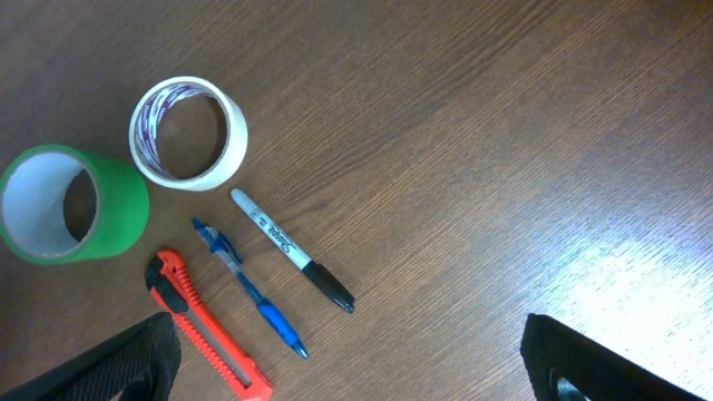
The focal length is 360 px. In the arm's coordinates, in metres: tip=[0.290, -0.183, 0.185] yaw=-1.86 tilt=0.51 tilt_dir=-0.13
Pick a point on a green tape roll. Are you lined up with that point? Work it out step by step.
Green tape roll: pixel (40, 173)
Where the gripper would land: (376, 261)
Offset right in the image: about -0.264 m
Offset up in the image: about 0.068 m
Image right, in the arm's axes = (cos(yaw), sin(yaw)) = (cos(-1.86), sin(-1.86)) = (-0.285, -0.958)
Image up, in the arm's axes = (-sin(yaw), cos(yaw)) = (0.958, -0.285)
Move = offset right * image right + offset up * image up = -0.264 * (-0.285, -0.958) + 0.068 * (0.958, -0.285) = (0.140, 0.234) m
New position = tip + move = (0.290, -0.183) + (0.140, 0.234) = (0.430, 0.051) m
Distance to move = sqrt(0.140^2 + 0.234^2) = 0.273 m
Lined up (within 0.02 m)? 0.273 >= 0.02, so no
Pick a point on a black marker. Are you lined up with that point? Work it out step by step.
Black marker: pixel (313, 269)
Where the gripper would land: (376, 261)
Offset right in the image: about -0.049 m
Offset up in the image: about -0.005 m
Image right, in the arm's axes = (cos(yaw), sin(yaw)) = (cos(-1.86), sin(-1.86)) = (-0.285, -0.958)
Image up, in the arm's axes = (-sin(yaw), cos(yaw)) = (0.958, -0.285)
Move = offset right * image right + offset up * image up = -0.049 * (-0.285, -0.958) + (-0.005) * (0.958, -0.285) = (0.009, 0.048) m
New position = tip + move = (0.290, -0.183) + (0.009, 0.048) = (0.299, -0.135) m
Distance to move = sqrt(0.009^2 + 0.048^2) = 0.049 m
Lined up (within 0.02 m)? 0.049 >= 0.02, so no
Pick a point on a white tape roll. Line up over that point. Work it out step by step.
White tape roll: pixel (176, 88)
Where the gripper would land: (376, 261)
Offset right in the image: about -0.163 m
Offset up in the image: about 0.139 m
Image right, in the arm's axes = (cos(yaw), sin(yaw)) = (cos(-1.86), sin(-1.86)) = (-0.285, -0.958)
Image up, in the arm's axes = (-sin(yaw), cos(yaw)) = (0.958, -0.285)
Move = offset right * image right + offset up * image up = -0.163 * (-0.285, -0.958) + 0.139 * (0.958, -0.285) = (0.180, 0.117) m
New position = tip + move = (0.290, -0.183) + (0.180, 0.117) = (0.470, -0.066) m
Distance to move = sqrt(0.180^2 + 0.117^2) = 0.215 m
Already lined up (within 0.02 m)? 0.215 >= 0.02, so no
